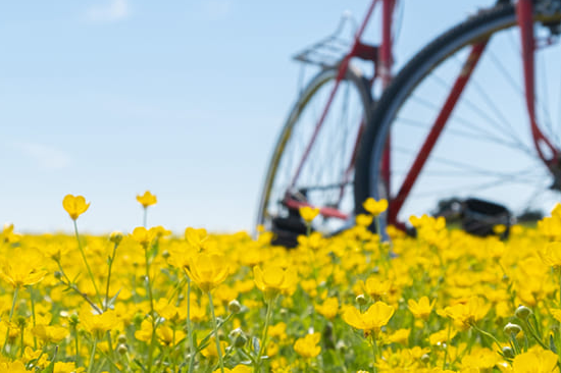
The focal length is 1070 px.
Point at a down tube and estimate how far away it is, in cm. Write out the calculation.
Position in the image: (436, 130)
Edges: (390, 221), (482, 40)
Span in the image = sqrt((482 - 390)^2 + (221 - 40)^2) = 203 px
True span: about 40.4 cm
Distance from the camera = focal length * true span / span in the image = 1070 * 40.4 / 203 = 212.9 cm
